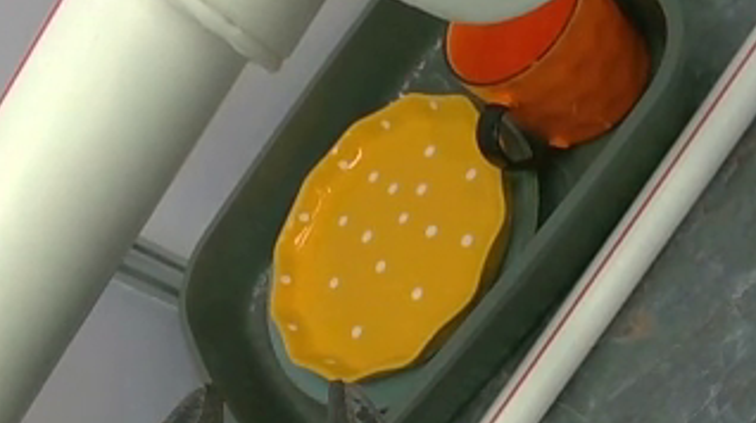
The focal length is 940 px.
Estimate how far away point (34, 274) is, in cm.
13.2
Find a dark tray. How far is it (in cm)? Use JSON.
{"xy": [391, 55], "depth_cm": 65.1}
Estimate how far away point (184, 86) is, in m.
0.13
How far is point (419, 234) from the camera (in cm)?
57.6
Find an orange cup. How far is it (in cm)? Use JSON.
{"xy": [569, 62], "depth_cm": 48.7}
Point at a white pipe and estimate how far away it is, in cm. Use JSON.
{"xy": [115, 93], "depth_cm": 12.6}
